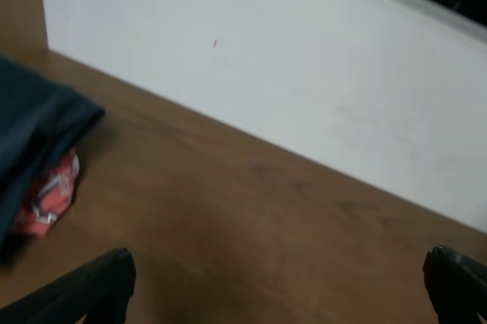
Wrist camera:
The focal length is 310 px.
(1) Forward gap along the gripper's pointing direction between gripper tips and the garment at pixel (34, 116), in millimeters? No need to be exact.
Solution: about 259 millimeters
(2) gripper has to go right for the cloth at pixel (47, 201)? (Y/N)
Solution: N
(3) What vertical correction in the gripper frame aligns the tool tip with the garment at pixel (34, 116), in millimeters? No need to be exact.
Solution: down: 43 millimeters
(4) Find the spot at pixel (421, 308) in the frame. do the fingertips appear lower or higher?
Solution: higher
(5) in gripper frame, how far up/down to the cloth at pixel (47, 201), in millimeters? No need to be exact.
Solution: down: 159 millimeters
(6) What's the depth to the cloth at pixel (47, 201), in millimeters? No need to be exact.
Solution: about 397 millimeters
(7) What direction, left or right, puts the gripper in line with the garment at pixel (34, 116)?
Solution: left
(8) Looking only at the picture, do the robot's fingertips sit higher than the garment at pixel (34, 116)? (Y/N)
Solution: N
